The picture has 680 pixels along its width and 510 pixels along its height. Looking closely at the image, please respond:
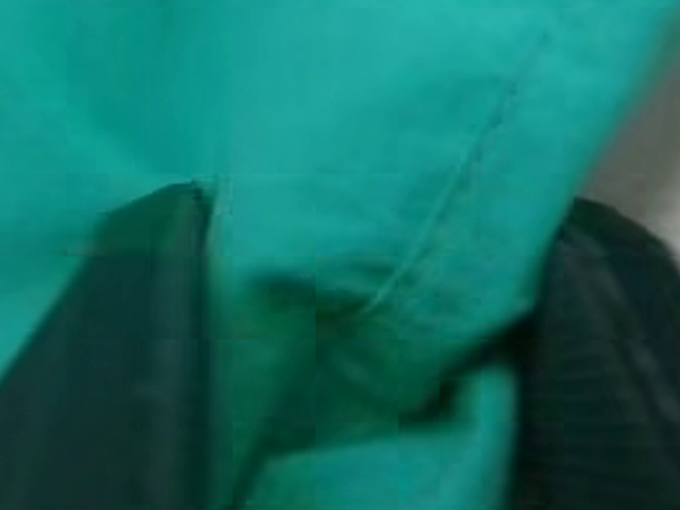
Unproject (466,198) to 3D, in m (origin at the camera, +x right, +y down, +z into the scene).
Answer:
(0.010, -0.005, 0.080)

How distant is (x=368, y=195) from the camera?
8.1 centimetres

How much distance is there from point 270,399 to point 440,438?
1.4 cm

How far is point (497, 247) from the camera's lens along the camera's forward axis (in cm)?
8.0

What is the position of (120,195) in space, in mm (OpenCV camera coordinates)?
(-20, -6, 93)

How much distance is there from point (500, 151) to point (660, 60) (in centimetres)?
1.6

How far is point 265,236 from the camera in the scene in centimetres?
8.2

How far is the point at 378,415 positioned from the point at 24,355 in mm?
31

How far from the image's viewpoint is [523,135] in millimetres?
81

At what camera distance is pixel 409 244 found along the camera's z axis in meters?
0.080

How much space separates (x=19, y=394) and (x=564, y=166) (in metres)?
0.044

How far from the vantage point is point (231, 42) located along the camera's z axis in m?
0.093

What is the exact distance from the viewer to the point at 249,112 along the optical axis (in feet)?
0.294

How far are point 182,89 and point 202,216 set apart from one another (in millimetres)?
16

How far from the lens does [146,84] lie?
96 mm

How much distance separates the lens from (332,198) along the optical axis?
0.082 m

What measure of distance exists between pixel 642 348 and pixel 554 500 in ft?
0.052

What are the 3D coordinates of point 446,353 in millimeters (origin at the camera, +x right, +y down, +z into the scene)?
(8, 7, 82)
